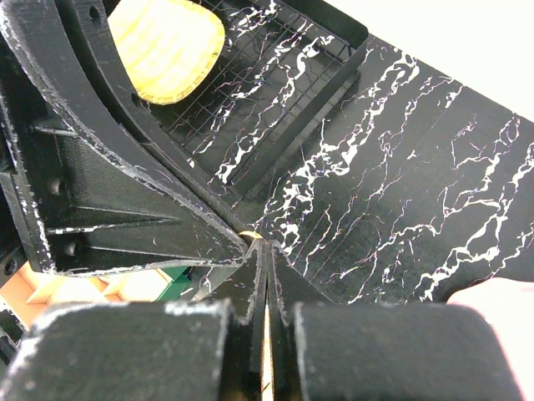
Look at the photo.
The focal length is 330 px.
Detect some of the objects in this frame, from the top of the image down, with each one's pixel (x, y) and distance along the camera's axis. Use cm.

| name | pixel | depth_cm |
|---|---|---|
| yellow sponge | [166, 48] | 51.6 |
| black wire dish rack | [281, 67] | 51.3 |

